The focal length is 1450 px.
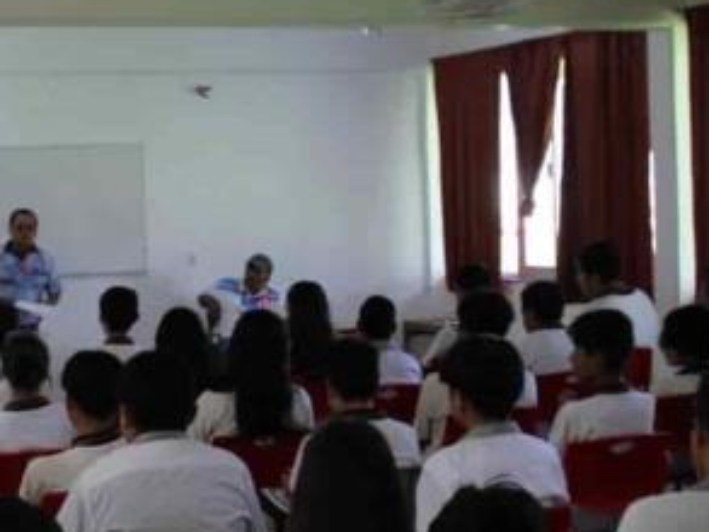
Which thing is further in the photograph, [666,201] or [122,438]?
[666,201]

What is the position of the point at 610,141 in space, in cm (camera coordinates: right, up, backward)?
(166, 82, -976)

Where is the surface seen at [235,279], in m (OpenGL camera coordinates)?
(-0.89, -0.10, -10.84)

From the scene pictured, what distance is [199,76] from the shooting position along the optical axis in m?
10.8

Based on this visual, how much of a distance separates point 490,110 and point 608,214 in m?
1.67

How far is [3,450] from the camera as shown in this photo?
435 centimetres

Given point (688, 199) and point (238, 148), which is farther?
point (238, 148)

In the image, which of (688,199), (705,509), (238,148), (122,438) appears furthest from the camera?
(238,148)

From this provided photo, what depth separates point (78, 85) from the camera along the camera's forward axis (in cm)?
1034

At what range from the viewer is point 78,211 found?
10337mm

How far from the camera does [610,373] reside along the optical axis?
16.1 ft

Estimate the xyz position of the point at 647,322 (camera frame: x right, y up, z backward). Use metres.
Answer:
(1.58, -0.31, -8.11)

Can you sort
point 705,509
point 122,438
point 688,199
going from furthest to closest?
1. point 688,199
2. point 122,438
3. point 705,509

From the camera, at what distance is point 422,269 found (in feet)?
38.7

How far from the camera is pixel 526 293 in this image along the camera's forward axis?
6578 millimetres

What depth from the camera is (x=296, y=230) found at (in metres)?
11.2

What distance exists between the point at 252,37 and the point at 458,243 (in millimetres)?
2283

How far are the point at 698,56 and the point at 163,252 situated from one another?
159 inches

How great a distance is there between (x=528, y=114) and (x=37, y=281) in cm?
382

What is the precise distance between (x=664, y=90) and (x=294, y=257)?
10.7 feet

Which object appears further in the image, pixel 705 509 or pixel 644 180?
pixel 644 180

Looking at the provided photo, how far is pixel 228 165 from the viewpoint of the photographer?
1091 centimetres

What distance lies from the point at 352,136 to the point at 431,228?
1.02 metres
